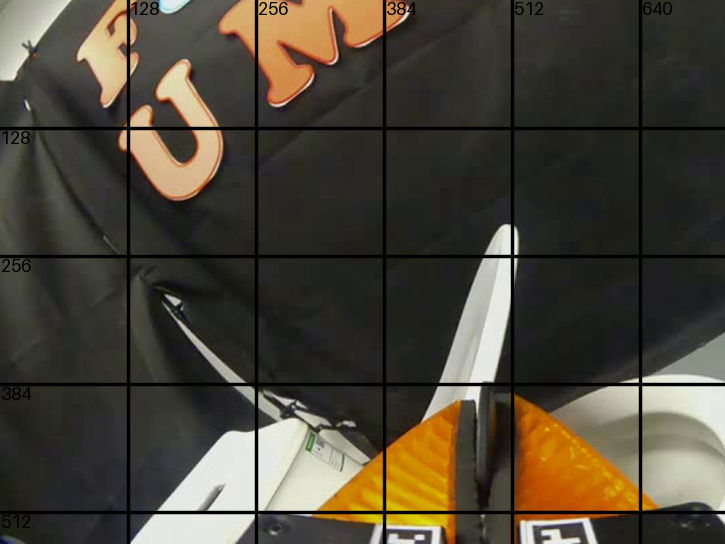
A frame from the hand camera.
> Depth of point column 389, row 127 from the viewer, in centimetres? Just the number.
84.3
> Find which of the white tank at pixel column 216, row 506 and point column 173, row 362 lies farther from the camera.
point column 173, row 362
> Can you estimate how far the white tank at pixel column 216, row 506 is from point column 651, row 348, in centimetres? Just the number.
100.3
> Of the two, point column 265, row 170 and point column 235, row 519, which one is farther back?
point column 265, row 170
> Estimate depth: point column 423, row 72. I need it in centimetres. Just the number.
78.0
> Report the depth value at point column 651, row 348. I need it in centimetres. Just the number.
90.1
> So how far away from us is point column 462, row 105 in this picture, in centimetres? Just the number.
78.8
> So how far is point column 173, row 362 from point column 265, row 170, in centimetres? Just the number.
62.4
